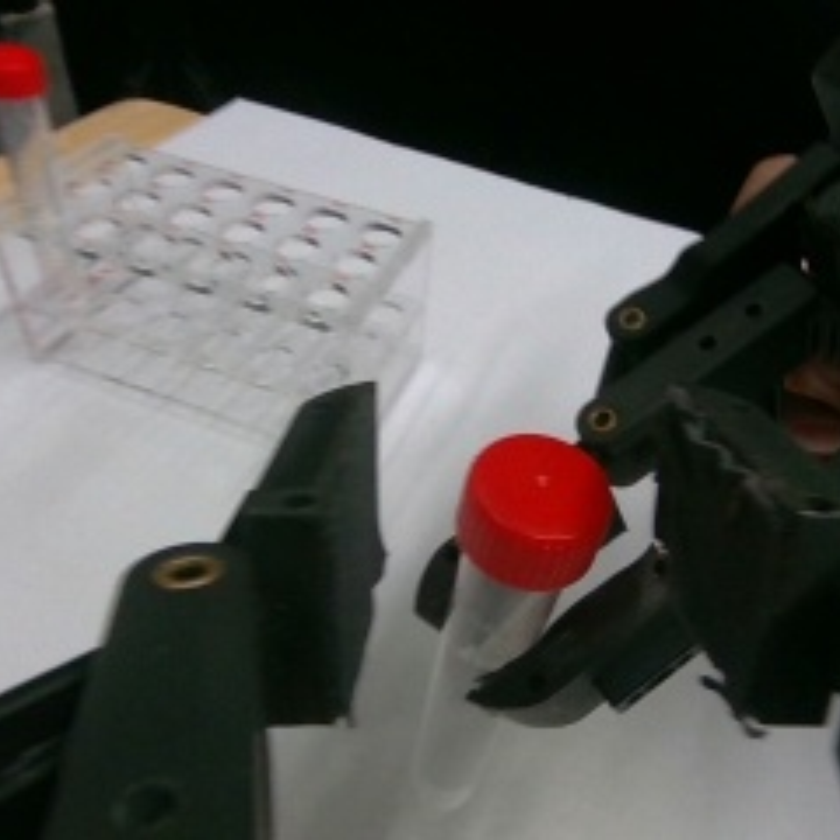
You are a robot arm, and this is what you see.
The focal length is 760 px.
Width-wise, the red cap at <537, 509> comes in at 0.021 meters.
